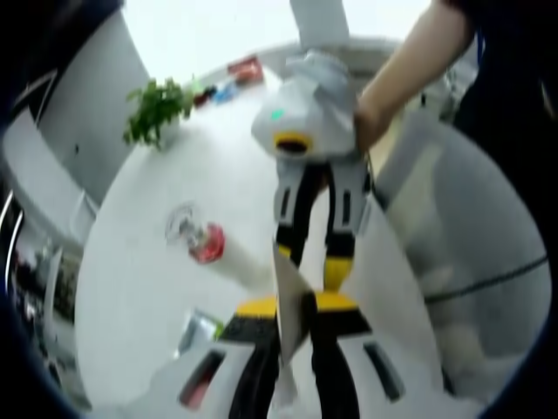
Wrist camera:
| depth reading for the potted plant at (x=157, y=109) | 56 cm |
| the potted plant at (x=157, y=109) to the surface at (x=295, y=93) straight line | 78 cm |
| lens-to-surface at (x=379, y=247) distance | 25 cm |
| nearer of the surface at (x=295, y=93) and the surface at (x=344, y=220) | the surface at (x=295, y=93) |
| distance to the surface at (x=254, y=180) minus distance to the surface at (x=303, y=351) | 21 cm |
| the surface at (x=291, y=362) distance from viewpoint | 19 cm |
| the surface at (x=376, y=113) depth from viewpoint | 15 cm |
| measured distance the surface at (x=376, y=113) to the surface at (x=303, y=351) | 29 cm |
